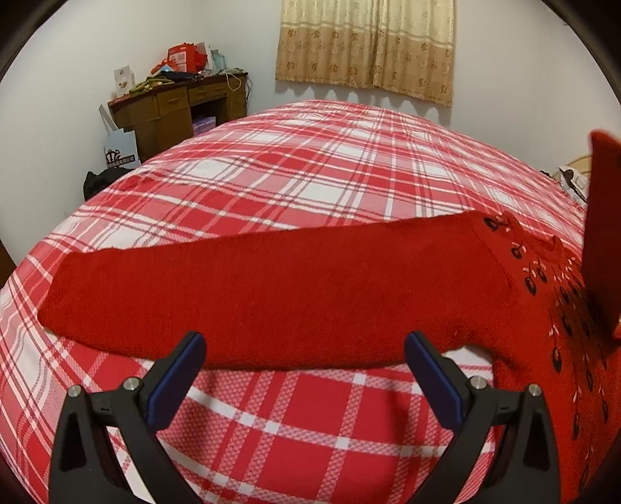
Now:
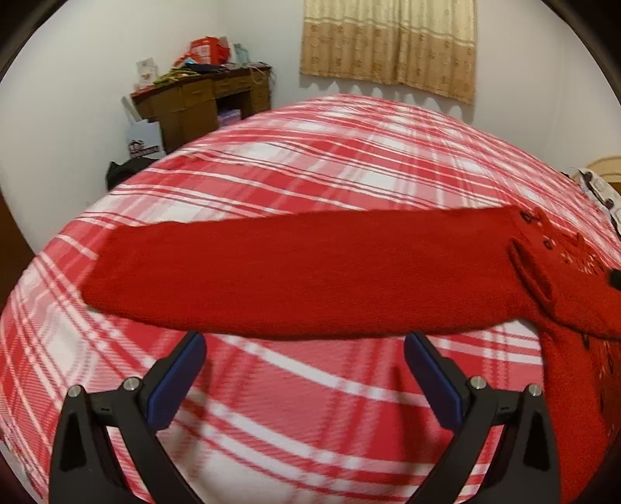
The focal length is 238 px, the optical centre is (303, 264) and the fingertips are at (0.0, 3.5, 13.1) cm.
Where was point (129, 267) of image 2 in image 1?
[78, 293]
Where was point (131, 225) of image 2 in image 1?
[82, 251]
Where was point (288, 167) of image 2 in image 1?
[230, 184]
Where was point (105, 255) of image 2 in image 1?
[58, 281]
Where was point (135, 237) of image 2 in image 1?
[83, 264]
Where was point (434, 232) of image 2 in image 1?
[376, 250]
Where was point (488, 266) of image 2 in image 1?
[438, 284]
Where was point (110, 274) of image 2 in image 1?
[62, 299]
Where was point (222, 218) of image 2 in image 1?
[155, 243]
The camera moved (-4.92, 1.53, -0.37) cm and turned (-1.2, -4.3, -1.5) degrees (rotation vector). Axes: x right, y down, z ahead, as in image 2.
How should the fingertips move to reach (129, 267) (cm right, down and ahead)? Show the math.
Same point in image 1: (78, 293)
Lens distortion: too large to triangulate
Estimated depth ≈ 15.3 cm
Right of the camera ≈ -14.0 cm
Down from the camera ≈ 0.2 cm
From the fingertips = (right, down, depth) - fingertips = (-14.0, 0.2, 15.3) - (0.0, 3.5, 13.1) = (-14.0, -3.3, 2.2) cm
Would the fingertips close on that exact spot? no
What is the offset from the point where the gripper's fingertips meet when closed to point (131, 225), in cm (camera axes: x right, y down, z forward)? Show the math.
Same point in image 1: (82, 251)
Lens distortion: too large to triangulate
Estimated depth ≈ 19.2 cm
Right of the camera ≈ -17.4 cm
Down from the camera ≈ -3.9 cm
From the fingertips = (right, down, depth) - fingertips = (-17.4, -3.9, 19.2) - (0.0, 3.5, 13.1) = (-17.4, -7.4, 6.1) cm
Would the fingertips close on that exact spot? no
